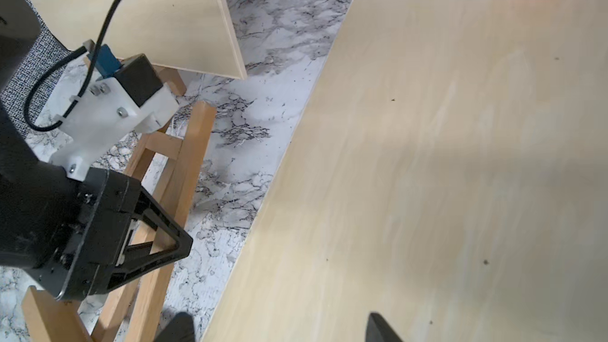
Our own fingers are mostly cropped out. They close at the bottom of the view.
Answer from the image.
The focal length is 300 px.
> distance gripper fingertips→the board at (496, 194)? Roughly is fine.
It's 8 inches.
